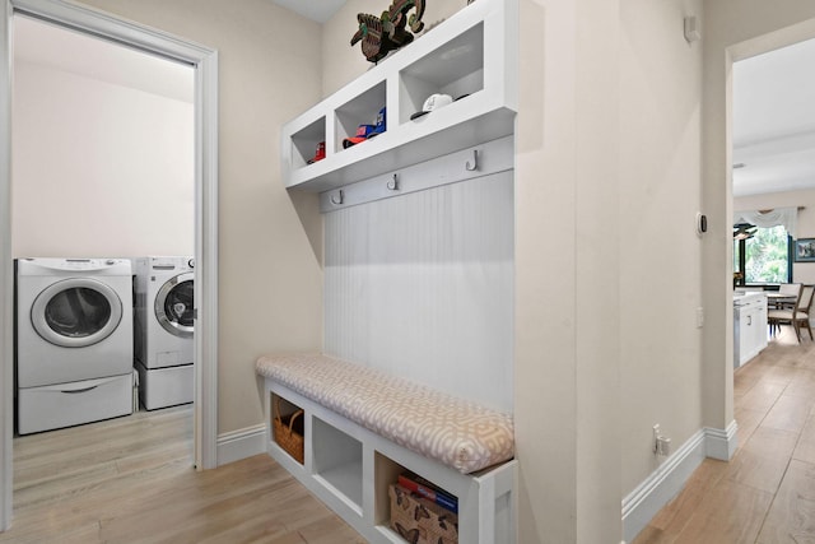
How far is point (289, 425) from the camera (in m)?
2.24
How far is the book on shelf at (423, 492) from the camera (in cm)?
148.0
